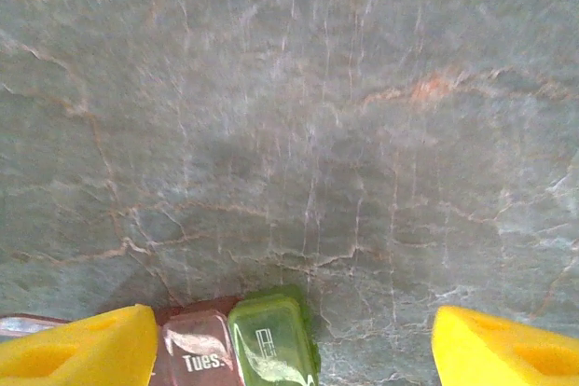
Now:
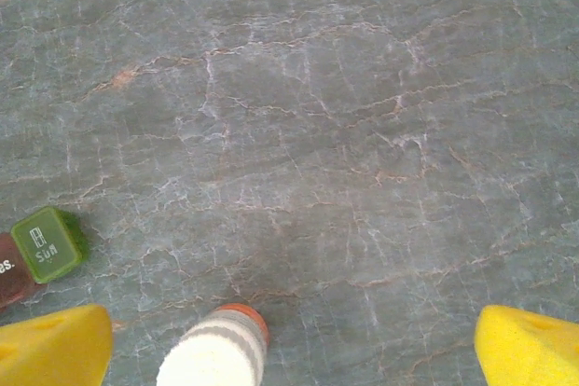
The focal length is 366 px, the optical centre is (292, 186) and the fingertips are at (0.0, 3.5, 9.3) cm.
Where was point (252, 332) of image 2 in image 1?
out of view
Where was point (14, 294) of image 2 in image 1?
out of view
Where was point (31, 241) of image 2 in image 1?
[254, 343]
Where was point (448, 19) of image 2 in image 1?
out of view
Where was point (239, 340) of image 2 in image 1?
out of view
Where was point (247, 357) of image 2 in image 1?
out of view
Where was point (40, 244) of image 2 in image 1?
[267, 354]
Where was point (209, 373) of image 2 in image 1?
out of view
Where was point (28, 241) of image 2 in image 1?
[250, 342]
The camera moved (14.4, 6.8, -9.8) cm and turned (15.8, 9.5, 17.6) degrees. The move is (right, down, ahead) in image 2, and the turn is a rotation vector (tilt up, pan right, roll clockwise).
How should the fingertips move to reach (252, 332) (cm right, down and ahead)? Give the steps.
Same point in image 1: out of view, so can't triangulate
Depth: about 18.0 cm
Right of the camera = (x - centre x) * depth / focal length = (252 - 292) * 18.0 / 366 = -2.0 cm
Down from the camera = (y - centre y) * depth / focal length = (332 - 186) * 18.0 / 366 = 7.2 cm
Offset = (right, down, depth) - fingertips = (-2.0, 7.2, 18.0) - (0.0, 3.5, 9.3) = (-2.0, 3.7, 8.7) cm
Between the fingers? no
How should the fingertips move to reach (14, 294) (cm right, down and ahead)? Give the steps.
Same point in image 1: out of view, so can't triangulate
Depth: about 21.1 cm
Right of the camera: about -16.3 cm
Down from the camera: about 6.3 cm
Offset = (right, down, depth) - fingertips = (-16.3, 6.3, 21.1) - (0.0, 3.5, 9.3) = (-16.3, 2.8, 11.8) cm
Between the fingers? no
